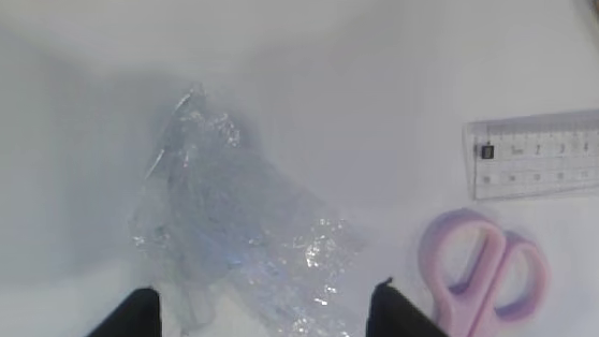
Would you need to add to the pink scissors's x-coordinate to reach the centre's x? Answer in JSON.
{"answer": "no"}
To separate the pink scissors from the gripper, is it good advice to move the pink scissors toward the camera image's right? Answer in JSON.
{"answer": "yes"}
